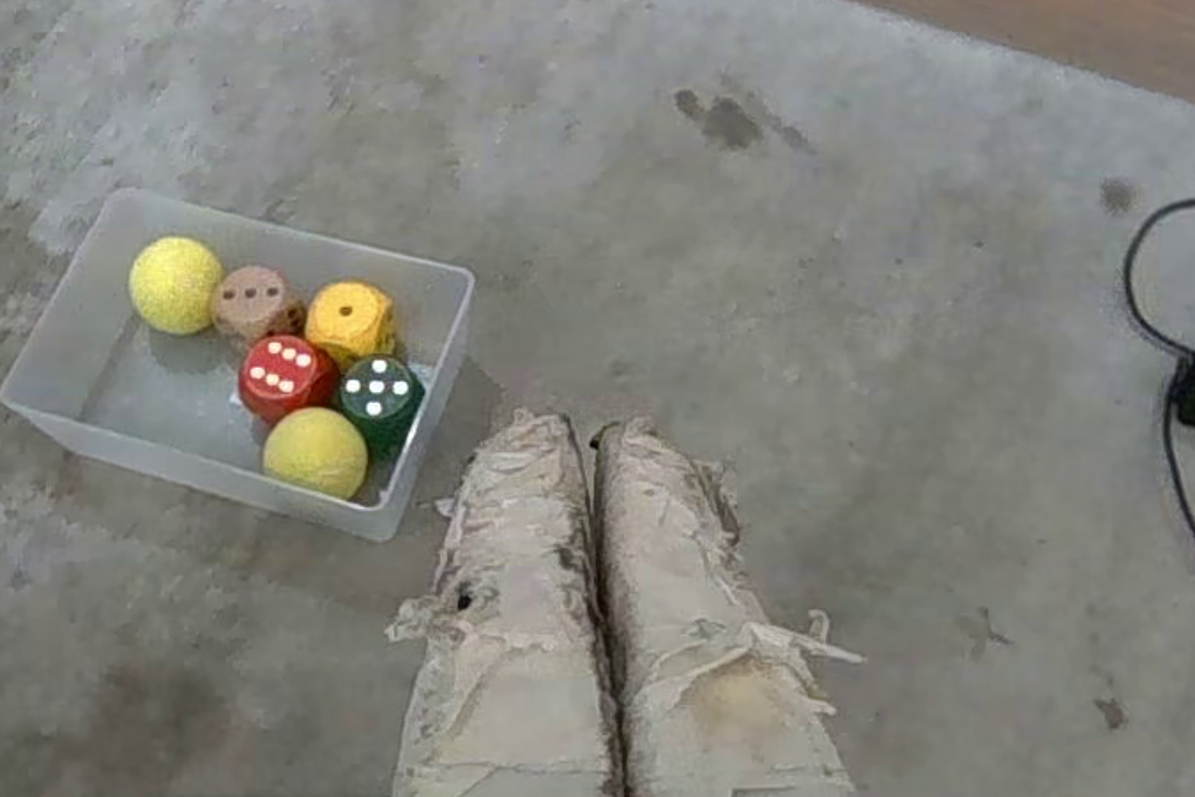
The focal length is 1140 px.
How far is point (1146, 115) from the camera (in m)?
0.842
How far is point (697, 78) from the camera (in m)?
0.879
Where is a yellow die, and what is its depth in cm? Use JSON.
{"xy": [352, 313], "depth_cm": 74.6}
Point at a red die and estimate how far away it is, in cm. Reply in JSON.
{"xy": [290, 375], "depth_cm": 73.5}
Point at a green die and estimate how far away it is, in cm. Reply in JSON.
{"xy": [377, 396], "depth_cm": 72.3}
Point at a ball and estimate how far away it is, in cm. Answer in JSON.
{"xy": [172, 273], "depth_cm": 76.3}
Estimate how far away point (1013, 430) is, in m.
0.747
